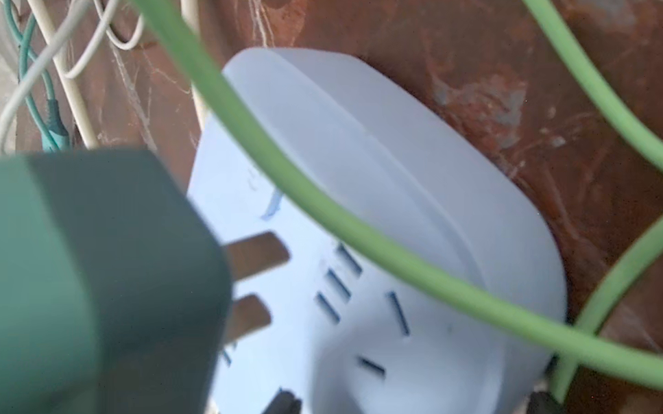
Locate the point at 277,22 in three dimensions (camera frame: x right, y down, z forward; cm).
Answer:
(-1.7, -5.6, 14.8)

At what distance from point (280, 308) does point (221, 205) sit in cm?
3.0

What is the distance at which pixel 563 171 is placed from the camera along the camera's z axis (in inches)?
3.38

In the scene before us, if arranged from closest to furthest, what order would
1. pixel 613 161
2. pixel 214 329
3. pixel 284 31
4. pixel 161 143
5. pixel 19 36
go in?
1. pixel 214 329
2. pixel 613 161
3. pixel 284 31
4. pixel 161 143
5. pixel 19 36

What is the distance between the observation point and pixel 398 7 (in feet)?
0.361

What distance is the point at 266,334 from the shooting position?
0.117 metres

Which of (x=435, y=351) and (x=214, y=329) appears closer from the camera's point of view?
(x=214, y=329)

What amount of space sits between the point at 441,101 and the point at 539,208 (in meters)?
0.032

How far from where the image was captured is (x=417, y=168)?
0.082 metres

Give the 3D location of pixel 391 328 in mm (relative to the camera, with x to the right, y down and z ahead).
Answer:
(11, 20, 86)

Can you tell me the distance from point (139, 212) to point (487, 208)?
5.7 centimetres

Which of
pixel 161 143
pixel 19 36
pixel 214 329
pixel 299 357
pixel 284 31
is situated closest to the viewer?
pixel 214 329

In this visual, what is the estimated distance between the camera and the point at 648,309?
79 millimetres

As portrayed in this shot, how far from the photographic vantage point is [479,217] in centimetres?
8.0

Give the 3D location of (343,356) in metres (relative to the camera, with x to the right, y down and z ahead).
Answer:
(0.003, 0.027, 0.096)

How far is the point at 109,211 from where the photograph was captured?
5.1 centimetres

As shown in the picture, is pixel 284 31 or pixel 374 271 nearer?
pixel 374 271

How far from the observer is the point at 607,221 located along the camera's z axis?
0.267 ft

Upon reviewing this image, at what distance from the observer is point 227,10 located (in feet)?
0.551

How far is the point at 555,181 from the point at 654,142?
2.0 centimetres

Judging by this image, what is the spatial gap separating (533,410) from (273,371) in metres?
0.058

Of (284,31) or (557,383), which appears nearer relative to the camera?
(557,383)
